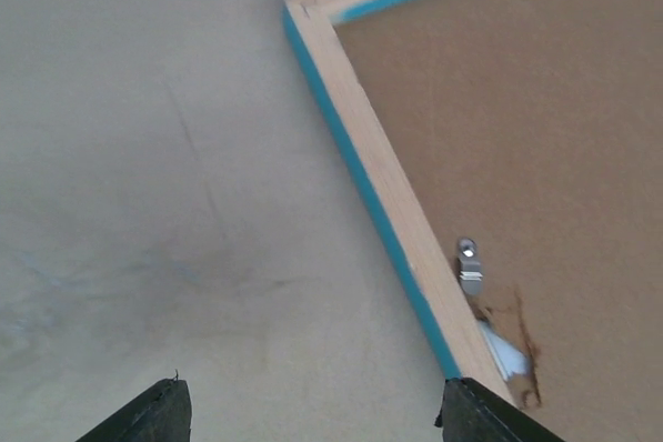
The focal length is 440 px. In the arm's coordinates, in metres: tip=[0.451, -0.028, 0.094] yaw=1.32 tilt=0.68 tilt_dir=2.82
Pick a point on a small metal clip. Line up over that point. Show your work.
Small metal clip: at (469, 263)
Spot straight below the gripper: (305, 381)
Gap right in the picture ≈ 0.071 m
Gap up in the picture ≈ 0.047 m
Picture right, in the arm's axes = (cos(yaw), sin(yaw)) = (cos(1.32), sin(1.32)) = (0.248, 0.969)
Picture up, in the arm's axes = (-sin(yaw), cos(yaw)) = (-0.969, 0.248)
Move = gap right × picture right + gap up × picture up = 0.071 × (0.248, 0.969) + 0.047 × (-0.969, 0.248) = (-0.028, 0.080) m
New position = tip + move = (0.451, -0.028) + (-0.028, 0.080) = (0.423, 0.052) m
Distance to move = √((-0.028)² + 0.080²) = 0.085 m
Lined up to begin with (within 0.02 m)? 0.085 ≥ 0.02, so no
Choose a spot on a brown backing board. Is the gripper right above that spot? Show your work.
Brown backing board: at (515, 93)
Spot straight below the gripper: (305, 381)
Gap right in the picture ≈ 0.099 m
Gap up in the picture ≈ 0.128 m
Picture right, in the arm's axes = (cos(yaw), sin(yaw)) = (cos(1.32), sin(1.32)) = (0.248, 0.969)
Picture up, in the arm's axes = (-sin(yaw), cos(yaw)) = (-0.969, 0.248)
Move = gap right × picture right + gap up × picture up = 0.099 × (0.248, 0.969) + 0.128 × (-0.969, 0.248) = (-0.099, 0.128) m
New position = tip + move = (0.451, -0.028) + (-0.099, 0.128) = (0.352, 0.100) m
Distance to move = √((-0.099)² + 0.128²) = 0.162 m
Lined up (within 0.02 m)? 0.162 ≥ 0.02, so no
